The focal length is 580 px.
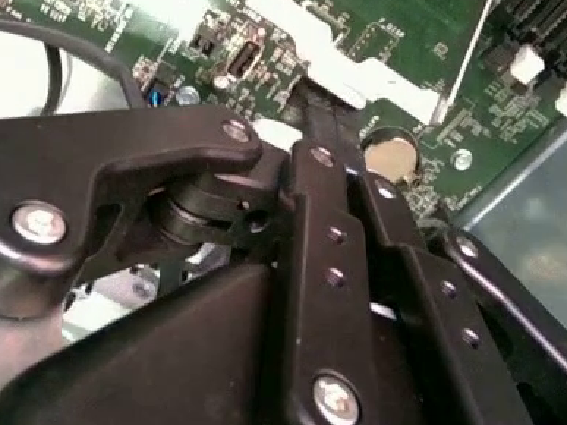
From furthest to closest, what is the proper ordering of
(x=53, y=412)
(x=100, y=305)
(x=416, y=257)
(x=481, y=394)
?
(x=100, y=305) → (x=416, y=257) → (x=481, y=394) → (x=53, y=412)

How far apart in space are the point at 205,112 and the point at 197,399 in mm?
64

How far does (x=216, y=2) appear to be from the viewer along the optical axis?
17.8 centimetres

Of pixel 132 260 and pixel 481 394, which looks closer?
pixel 481 394

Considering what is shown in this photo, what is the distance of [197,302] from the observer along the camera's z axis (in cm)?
7.7

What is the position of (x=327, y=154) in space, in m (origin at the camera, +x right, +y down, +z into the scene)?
(0.010, -0.013, 0.127)

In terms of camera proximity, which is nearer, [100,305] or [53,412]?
[53,412]

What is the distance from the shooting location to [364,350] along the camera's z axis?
0.243 feet

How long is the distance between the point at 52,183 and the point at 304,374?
1.60 inches

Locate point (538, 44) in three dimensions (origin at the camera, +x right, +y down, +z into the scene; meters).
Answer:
(0.079, -0.052, 0.176)

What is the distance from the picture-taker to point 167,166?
0.321 feet

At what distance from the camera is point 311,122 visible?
0.14 meters

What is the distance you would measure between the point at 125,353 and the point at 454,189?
7.03 inches

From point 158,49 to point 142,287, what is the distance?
0.08m

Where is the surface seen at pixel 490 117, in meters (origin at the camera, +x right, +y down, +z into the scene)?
(0.072, -0.033, 0.204)

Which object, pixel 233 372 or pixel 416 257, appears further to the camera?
pixel 416 257

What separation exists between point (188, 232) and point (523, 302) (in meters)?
0.07

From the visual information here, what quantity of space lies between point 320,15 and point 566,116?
94 millimetres

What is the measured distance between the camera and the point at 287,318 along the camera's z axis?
74mm

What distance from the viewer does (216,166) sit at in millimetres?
110

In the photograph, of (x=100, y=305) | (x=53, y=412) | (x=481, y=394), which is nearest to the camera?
(x=53, y=412)

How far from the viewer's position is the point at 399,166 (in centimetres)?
20.8

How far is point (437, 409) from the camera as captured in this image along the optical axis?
3.11 inches
